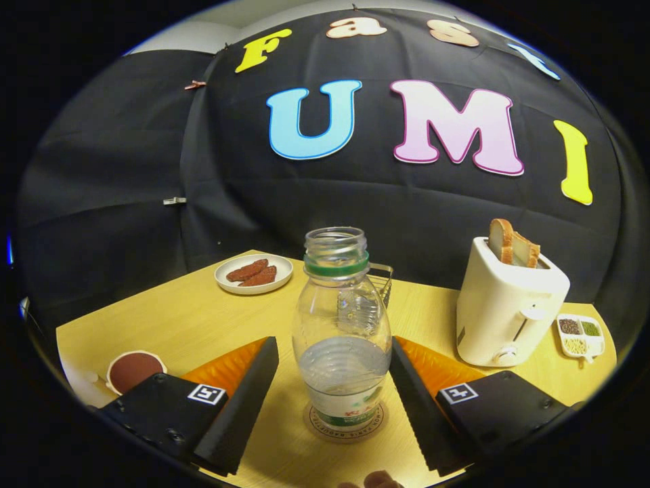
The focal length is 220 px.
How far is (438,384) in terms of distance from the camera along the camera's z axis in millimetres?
72

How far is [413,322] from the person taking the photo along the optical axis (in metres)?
0.338

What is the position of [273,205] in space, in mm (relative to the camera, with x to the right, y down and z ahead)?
(-163, -140, 686)

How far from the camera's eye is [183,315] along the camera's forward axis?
353 millimetres

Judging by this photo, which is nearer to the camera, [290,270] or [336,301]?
[336,301]

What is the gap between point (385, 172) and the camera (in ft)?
1.680

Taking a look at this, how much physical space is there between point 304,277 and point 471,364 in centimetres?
42.3

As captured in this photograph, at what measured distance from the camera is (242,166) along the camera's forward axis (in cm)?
70.7

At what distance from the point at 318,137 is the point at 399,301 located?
518 millimetres

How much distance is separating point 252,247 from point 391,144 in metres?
0.622

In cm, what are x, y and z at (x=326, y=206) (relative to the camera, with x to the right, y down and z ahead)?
(0.4, -11.9, 60.5)

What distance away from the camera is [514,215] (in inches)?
15.65

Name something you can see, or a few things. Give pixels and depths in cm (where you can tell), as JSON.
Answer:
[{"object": "coaster", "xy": [347, 436]}, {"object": "bottle", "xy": [341, 332], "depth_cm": 9.4}, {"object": "toaster", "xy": [507, 312], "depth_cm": 16.9}, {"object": "plate", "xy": [254, 274], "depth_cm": 51.4}, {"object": "small divided dish", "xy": [580, 335]}, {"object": "glass cup", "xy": [380, 281]}]

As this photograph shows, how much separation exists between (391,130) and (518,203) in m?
0.389

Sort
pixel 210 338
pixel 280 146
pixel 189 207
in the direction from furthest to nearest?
pixel 189 207 → pixel 280 146 → pixel 210 338

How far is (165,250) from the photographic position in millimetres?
931

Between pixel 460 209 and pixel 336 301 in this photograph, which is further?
pixel 460 209

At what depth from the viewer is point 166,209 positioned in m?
0.889
